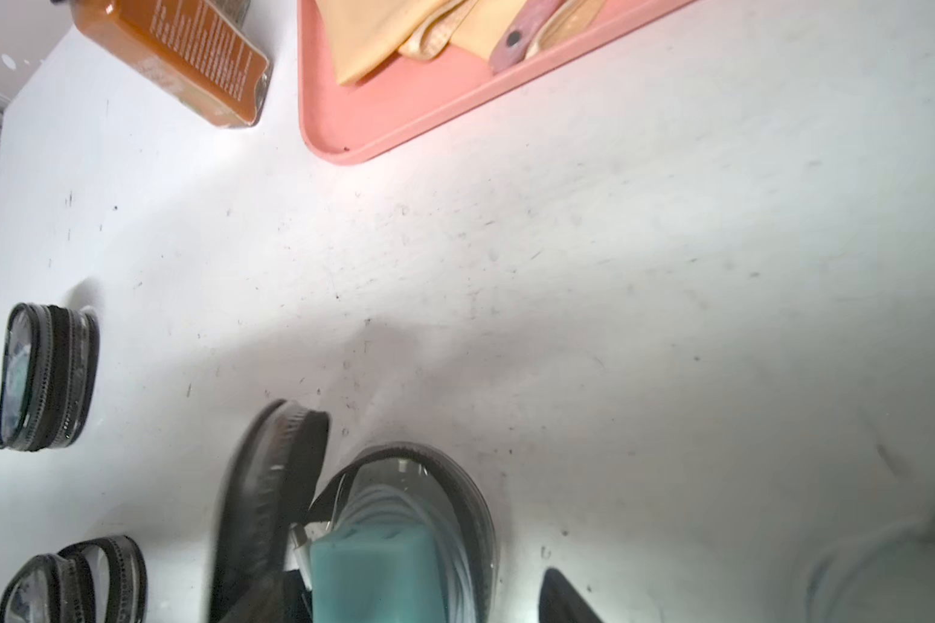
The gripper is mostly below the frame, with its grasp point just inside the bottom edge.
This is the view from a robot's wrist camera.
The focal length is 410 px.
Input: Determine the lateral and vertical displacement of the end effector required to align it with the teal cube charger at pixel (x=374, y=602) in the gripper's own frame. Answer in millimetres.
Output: Left 12 mm; down 33 mm.
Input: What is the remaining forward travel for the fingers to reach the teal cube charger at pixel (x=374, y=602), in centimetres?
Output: 1.9 cm.
